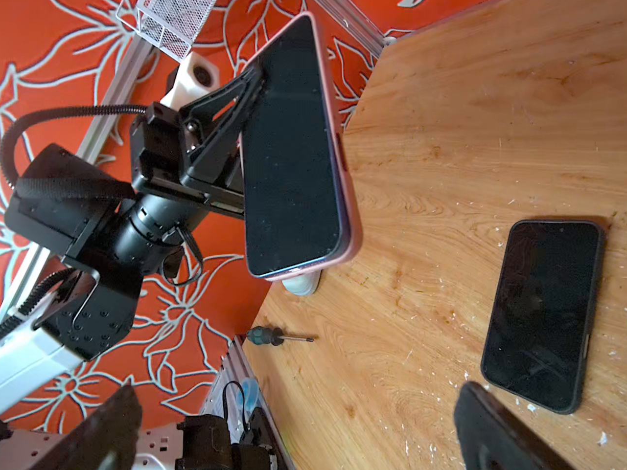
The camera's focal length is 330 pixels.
How far should I advance the hand so its fingertips are level with the phone at x=550, y=275?
=> about 18.1 cm
Give me the side offset to the phone at x=550, y=275, measured from the fingertips.
=> right by 22.3 cm
